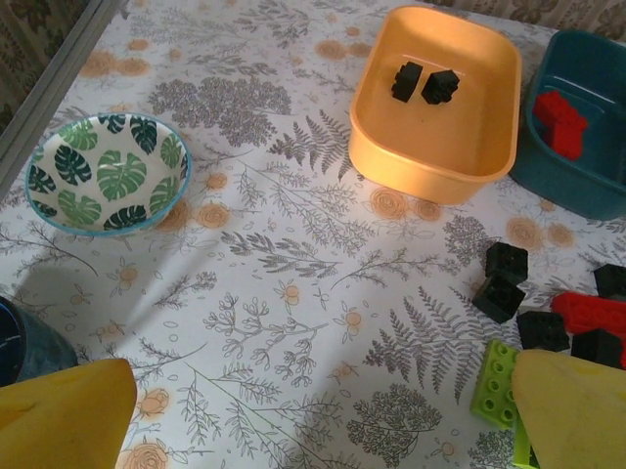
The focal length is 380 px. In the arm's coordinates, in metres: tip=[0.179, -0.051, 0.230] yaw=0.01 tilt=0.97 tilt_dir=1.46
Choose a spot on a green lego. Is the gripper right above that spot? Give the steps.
Green lego: at (496, 382)
Where the gripper would land: (273, 423)
Offset right in the picture: about 0.177 m
Offset up in the picture: about 0.028 m
Picture right, in the arm's axes = (cos(yaw), sin(yaw)) = (cos(0.01), sin(0.01)) = (1.000, 0.010)
Picture up, in the arm's axes = (-sin(yaw), cos(yaw)) = (-0.010, 1.000)
Move = offset right * picture right + offset up * picture up = 0.177 * (1.000, 0.010) + 0.028 * (-0.010, 1.000) = (0.177, 0.030) m
New position = tip + move = (0.179, -0.051) + (0.177, 0.030) = (0.356, -0.021) m
Length of the move = sqrt(0.177^2 + 0.030^2) = 0.180 m
Lined up (within 0.02 m)? 0.180 >= 0.02, so no
